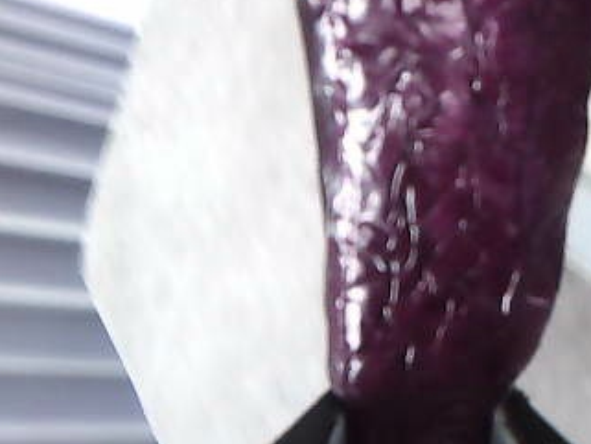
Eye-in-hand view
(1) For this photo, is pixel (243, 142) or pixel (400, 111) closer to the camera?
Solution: pixel (400, 111)
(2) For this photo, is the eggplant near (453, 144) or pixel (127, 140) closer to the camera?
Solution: eggplant near (453, 144)
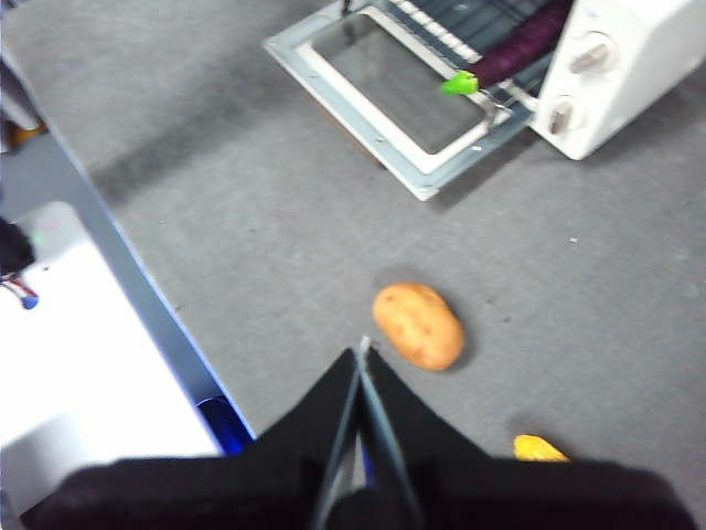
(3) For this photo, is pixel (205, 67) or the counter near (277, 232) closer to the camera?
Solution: counter near (277, 232)
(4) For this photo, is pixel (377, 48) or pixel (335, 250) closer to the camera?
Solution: pixel (335, 250)
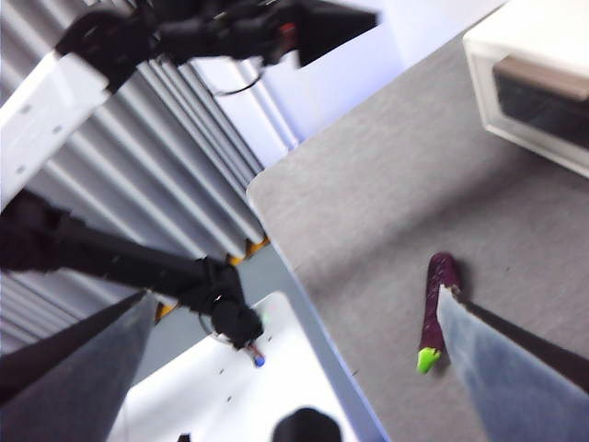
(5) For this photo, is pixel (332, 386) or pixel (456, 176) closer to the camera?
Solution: pixel (332, 386)
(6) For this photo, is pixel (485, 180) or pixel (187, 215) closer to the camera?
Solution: pixel (485, 180)
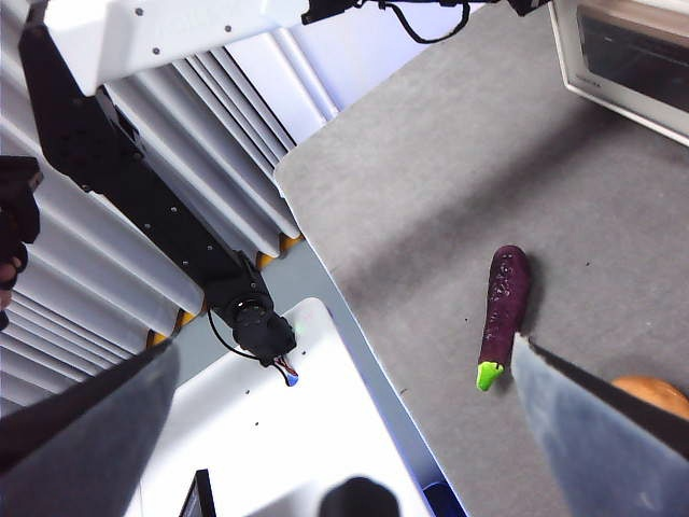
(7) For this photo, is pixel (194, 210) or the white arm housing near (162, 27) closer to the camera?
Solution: white arm housing near (162, 27)
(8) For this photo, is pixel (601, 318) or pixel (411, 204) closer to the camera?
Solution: pixel (601, 318)
